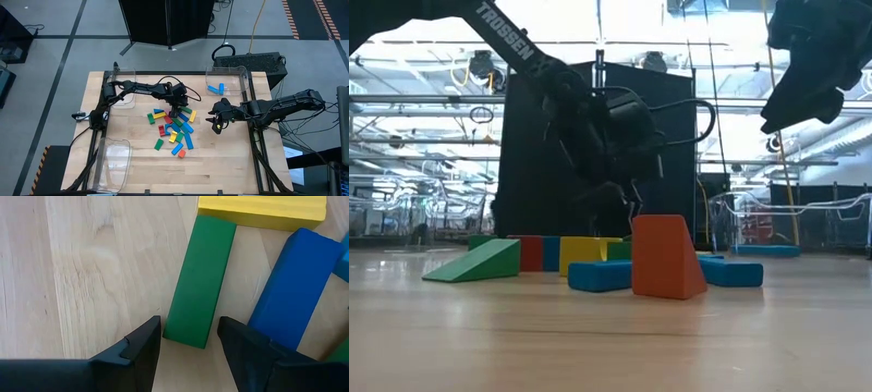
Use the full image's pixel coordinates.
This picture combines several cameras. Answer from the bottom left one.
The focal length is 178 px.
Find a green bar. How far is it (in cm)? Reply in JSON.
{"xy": [199, 280], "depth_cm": 9.9}
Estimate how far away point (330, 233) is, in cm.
10.6
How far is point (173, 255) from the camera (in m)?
0.112
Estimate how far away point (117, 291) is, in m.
0.112
